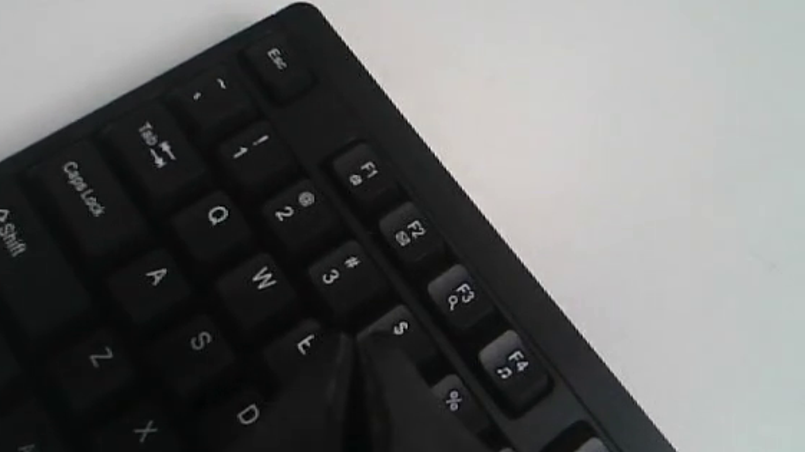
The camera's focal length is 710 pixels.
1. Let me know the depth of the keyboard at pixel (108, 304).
Approximately 160 mm.
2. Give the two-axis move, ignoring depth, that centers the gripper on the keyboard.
Needs 54 mm left and 0 mm up to point at the keyboard.
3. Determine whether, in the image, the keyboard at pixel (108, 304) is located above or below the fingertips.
In the image, the keyboard at pixel (108, 304) is above the fingertips.
